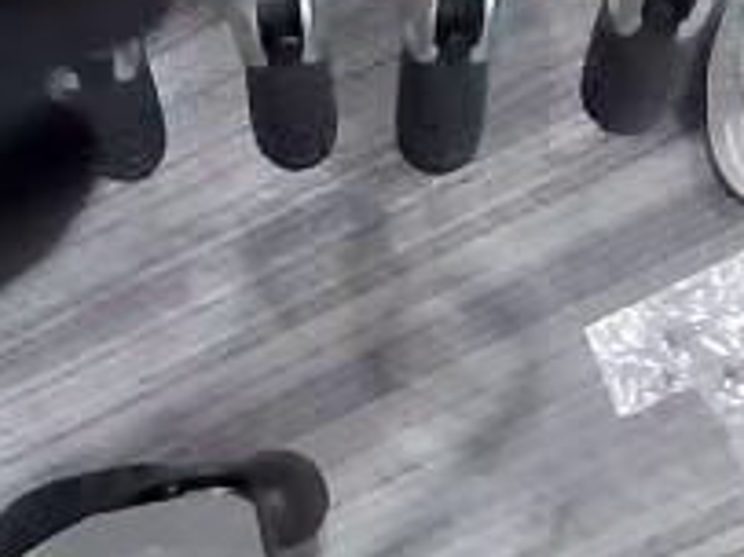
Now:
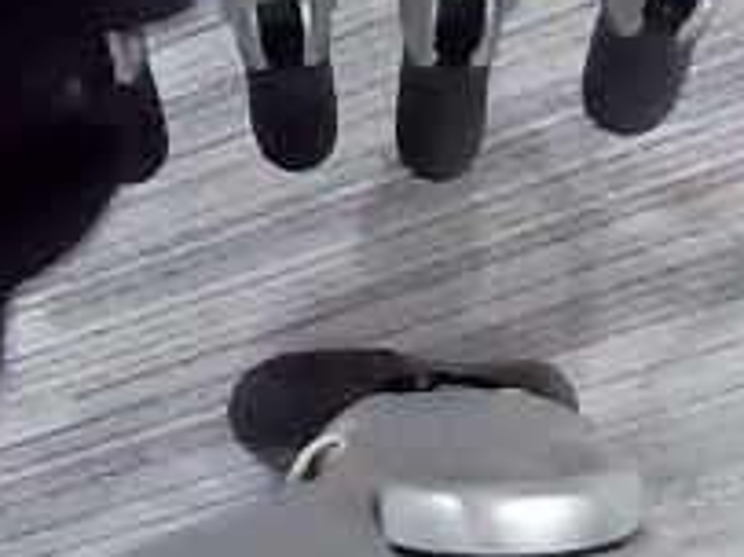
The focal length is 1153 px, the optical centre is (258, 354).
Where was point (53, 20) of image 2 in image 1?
on the gripper
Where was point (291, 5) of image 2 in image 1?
on the gripper
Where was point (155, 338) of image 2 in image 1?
out of view
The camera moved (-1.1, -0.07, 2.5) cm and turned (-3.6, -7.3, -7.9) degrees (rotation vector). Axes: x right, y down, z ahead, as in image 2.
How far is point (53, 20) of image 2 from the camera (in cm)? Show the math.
Match in image 1: it moves with the camera, so can't triangulate
Depth by eye: about 6.2 cm
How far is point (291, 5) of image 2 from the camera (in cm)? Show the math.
Match in image 1: it moves with the camera, so can't triangulate
Depth by eye: about 18.8 cm
